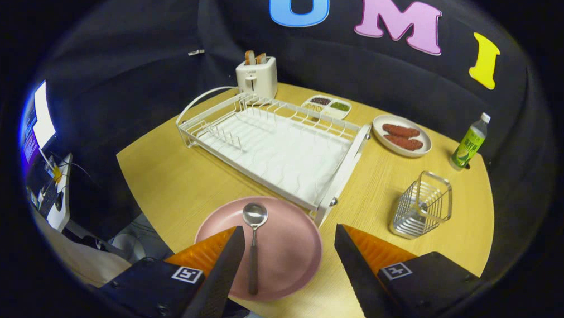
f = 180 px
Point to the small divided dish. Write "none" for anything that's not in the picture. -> (x=327, y=106)
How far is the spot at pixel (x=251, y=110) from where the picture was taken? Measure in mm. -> About 575 millimeters.
